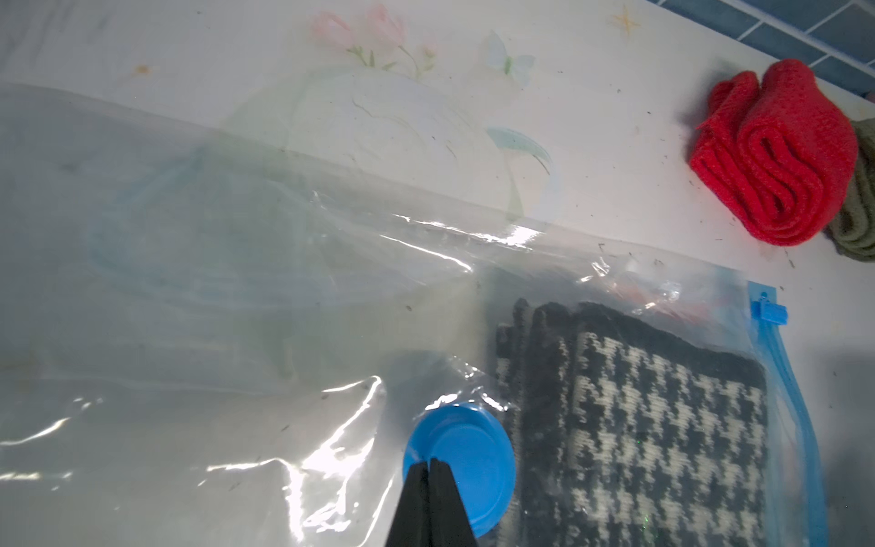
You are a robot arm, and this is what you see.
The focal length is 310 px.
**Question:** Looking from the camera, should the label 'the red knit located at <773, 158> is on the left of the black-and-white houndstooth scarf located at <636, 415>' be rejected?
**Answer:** yes

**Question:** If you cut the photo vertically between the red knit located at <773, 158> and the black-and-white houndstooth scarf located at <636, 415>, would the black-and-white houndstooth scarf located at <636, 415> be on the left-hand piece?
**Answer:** yes

